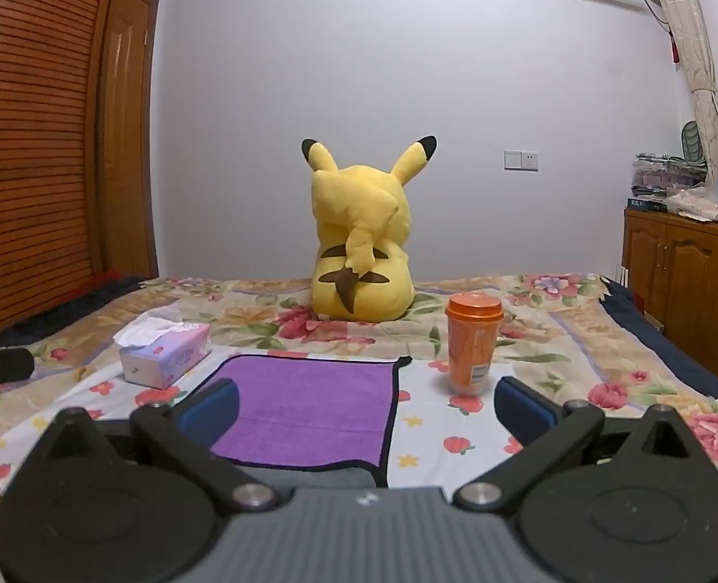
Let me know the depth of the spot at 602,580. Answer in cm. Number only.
3.1
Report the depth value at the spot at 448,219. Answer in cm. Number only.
178.4
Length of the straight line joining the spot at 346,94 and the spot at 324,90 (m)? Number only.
0.115
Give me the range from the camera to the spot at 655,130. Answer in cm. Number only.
144.9
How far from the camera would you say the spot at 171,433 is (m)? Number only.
0.073
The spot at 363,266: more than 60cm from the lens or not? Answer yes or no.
yes
